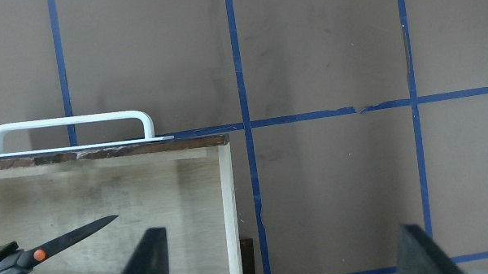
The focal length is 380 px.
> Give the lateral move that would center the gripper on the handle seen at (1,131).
Left 0.272 metres
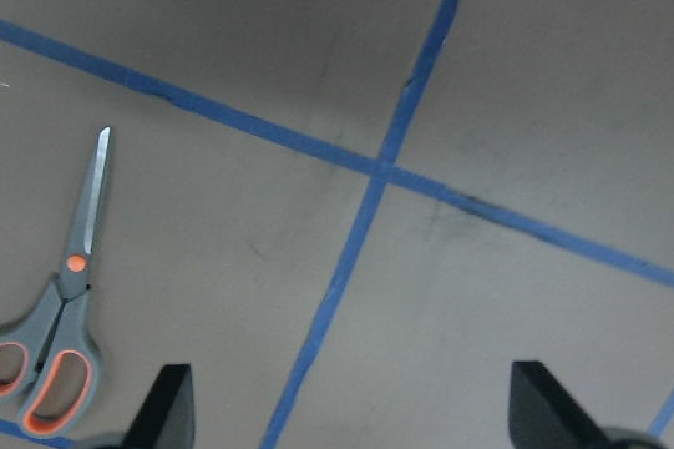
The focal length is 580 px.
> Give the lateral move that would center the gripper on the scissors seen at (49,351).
Left 0.167 metres
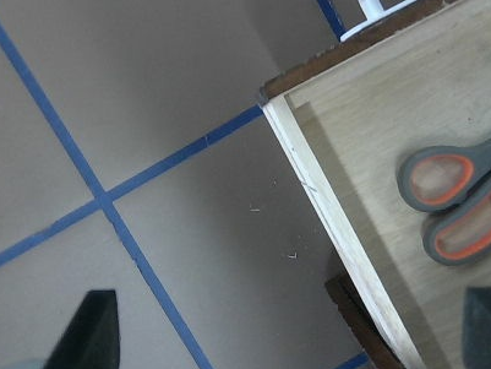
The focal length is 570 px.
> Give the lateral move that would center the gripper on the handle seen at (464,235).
Right 0.128 metres
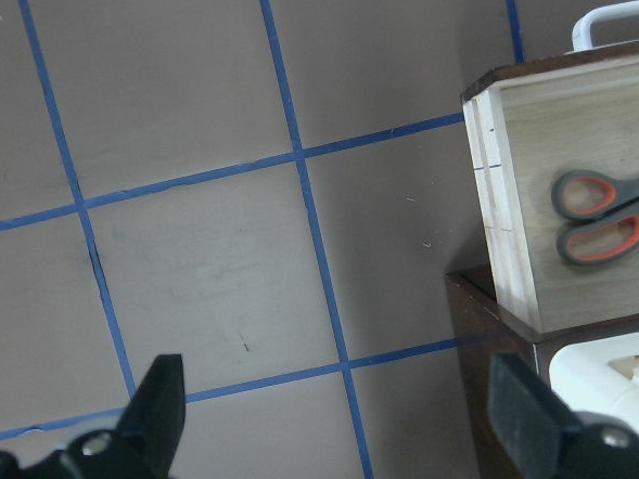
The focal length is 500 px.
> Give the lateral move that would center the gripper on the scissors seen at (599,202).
Right 0.231 metres
